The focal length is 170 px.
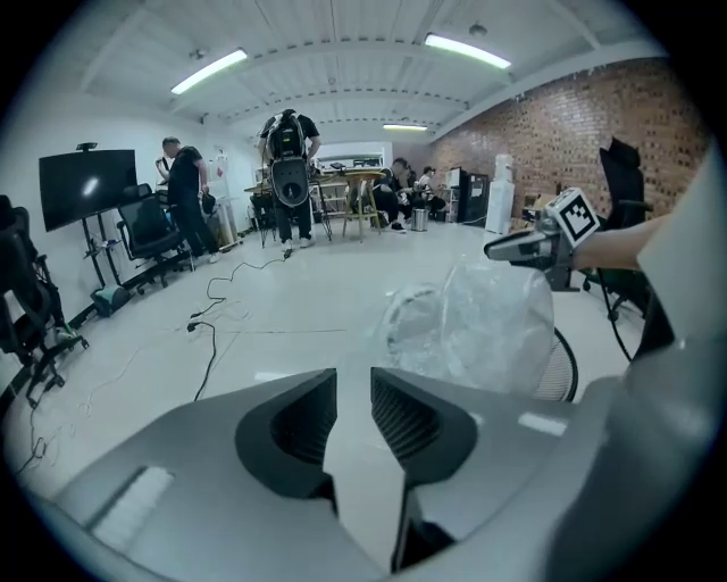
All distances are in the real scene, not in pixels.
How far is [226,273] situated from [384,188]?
2150mm

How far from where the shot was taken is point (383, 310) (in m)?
0.682

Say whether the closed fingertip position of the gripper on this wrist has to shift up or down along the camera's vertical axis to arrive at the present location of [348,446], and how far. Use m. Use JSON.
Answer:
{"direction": "down", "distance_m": 0.259}

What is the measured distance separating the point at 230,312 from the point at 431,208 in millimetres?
4396

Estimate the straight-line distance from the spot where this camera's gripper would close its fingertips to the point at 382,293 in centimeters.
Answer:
70.5

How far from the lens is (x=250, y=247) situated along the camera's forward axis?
7.038ft

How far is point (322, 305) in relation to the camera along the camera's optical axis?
74.6cm

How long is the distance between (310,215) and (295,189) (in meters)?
0.310

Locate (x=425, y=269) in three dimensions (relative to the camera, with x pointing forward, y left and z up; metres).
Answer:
(1.046, -0.422, 0.126)

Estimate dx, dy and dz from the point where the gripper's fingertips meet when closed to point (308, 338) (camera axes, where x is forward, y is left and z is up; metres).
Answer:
(0.452, 0.180, -0.112)

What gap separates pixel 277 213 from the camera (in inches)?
60.10

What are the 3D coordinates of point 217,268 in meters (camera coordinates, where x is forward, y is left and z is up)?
(1.392, 1.376, 0.203)

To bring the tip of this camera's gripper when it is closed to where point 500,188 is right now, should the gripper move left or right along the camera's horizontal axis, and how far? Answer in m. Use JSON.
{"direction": "right", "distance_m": 2.185}

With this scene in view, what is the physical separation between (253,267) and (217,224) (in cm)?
192.5

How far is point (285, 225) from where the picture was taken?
1.586m

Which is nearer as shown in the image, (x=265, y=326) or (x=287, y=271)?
(x=265, y=326)

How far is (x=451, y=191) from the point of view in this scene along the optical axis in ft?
10.807

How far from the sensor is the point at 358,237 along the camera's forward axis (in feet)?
6.883

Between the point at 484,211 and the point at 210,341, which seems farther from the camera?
the point at 484,211

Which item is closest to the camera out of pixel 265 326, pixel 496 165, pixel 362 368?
pixel 362 368

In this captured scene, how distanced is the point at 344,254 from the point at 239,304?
0.911 metres

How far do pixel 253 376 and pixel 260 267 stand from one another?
1088 millimetres

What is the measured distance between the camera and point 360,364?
458 mm

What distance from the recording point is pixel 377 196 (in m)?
2.242

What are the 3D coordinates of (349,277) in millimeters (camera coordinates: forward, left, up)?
(996, 56, 69)

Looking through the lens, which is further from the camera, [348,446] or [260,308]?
[260,308]

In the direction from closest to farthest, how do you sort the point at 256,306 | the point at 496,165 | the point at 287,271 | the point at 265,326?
the point at 265,326
the point at 256,306
the point at 287,271
the point at 496,165
